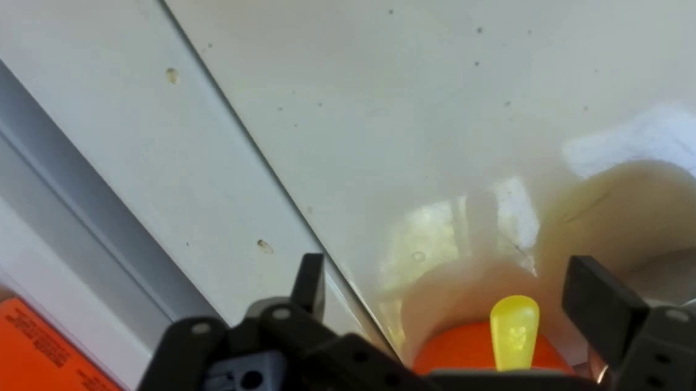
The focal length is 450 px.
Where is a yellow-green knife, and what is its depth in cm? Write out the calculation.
Position in the image: (515, 327)
Edge pixels: (490, 333), (537, 333)
Span in pixels = 537 - 490 = 47 px
True span ≈ 2.2 cm
Depth = focal length * true span / span in pixels = 450 * 2.2 / 47 = 21.1 cm
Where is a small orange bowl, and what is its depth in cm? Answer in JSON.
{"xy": [429, 349], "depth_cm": 28.2}
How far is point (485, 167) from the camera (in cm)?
23.3
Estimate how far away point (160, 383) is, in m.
0.089
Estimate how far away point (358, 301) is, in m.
0.287
